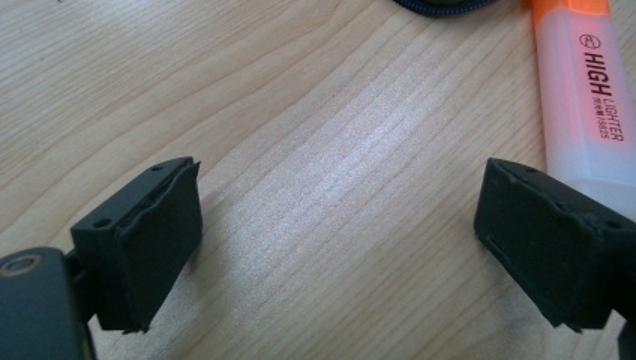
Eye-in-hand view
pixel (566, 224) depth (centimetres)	6.2
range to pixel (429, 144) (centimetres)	11.3
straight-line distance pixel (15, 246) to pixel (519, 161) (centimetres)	16.4
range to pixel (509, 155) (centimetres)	11.2
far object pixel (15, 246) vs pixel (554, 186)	pixel (15, 246)
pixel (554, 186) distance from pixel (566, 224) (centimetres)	1.2
